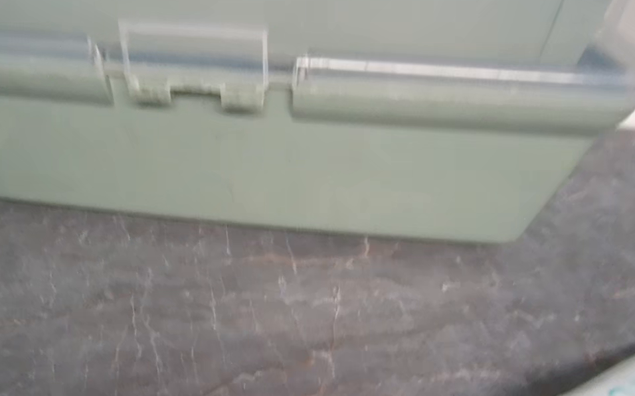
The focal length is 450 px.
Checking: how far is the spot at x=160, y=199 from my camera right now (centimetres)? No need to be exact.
26
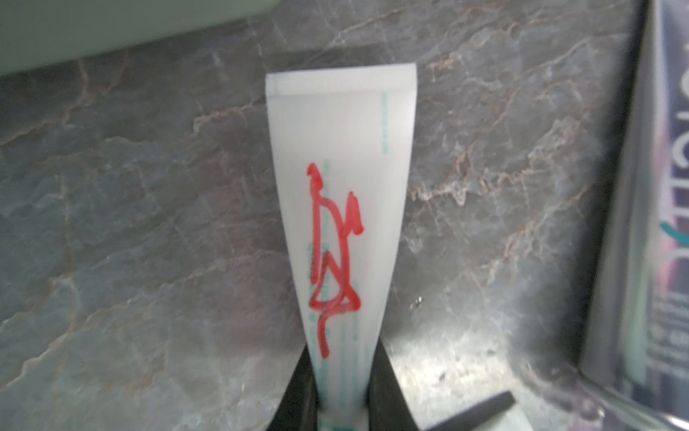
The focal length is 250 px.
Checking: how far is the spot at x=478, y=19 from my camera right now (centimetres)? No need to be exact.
9
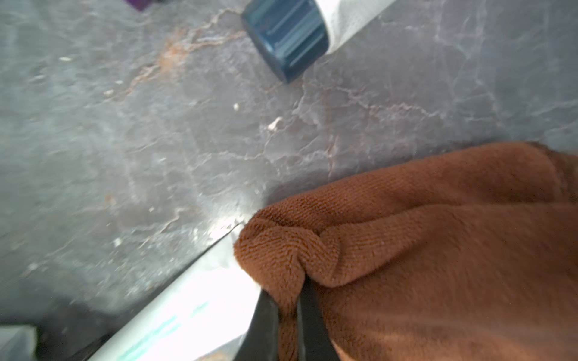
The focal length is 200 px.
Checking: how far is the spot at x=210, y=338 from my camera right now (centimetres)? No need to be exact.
11
